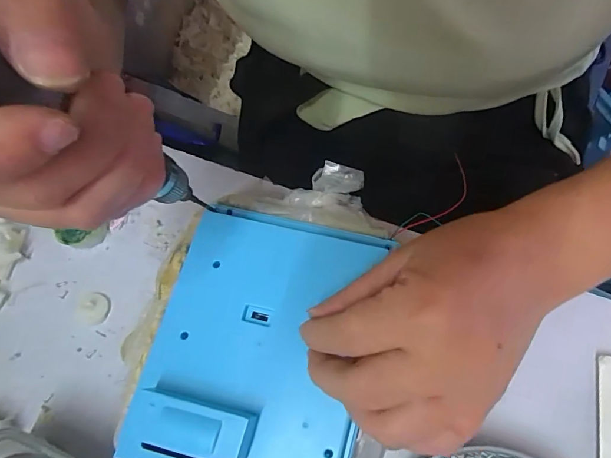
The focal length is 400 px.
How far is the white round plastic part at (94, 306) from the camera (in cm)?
29.2
